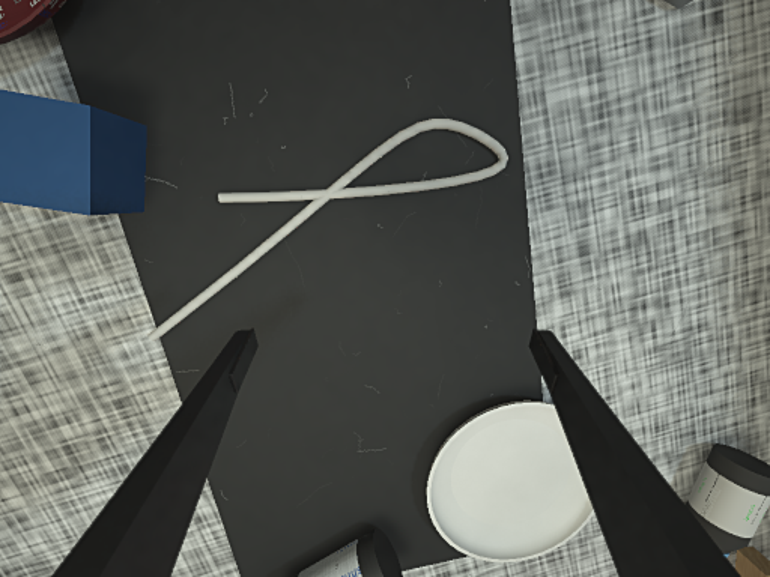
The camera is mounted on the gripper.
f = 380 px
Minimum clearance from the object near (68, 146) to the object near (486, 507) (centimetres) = 26.3 cm
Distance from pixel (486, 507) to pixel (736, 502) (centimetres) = 19.2 cm
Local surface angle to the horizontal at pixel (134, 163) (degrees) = 90 deg
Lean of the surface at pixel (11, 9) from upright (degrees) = 59 deg
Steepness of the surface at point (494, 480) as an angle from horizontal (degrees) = 0 deg
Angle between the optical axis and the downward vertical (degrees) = 14 deg
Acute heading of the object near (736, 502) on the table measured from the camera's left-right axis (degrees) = 76 deg
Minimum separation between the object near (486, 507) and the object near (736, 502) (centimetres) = 8.6 cm
